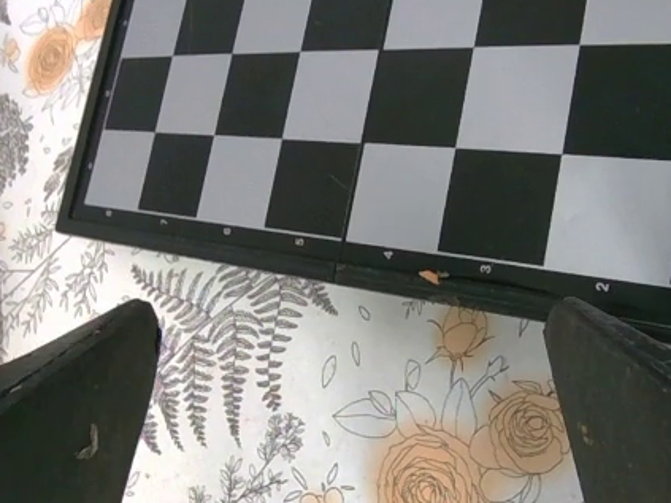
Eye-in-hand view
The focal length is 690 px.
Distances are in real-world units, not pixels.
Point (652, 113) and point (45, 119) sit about 12 inches from each other.
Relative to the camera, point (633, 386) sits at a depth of 4 inches.
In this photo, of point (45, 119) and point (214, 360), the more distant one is point (45, 119).
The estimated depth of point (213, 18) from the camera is 12 inches.
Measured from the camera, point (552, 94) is 8 inches away.
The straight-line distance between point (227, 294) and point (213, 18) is 5 inches.
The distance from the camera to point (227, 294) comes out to 12 inches.
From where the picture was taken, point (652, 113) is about 8 inches away.
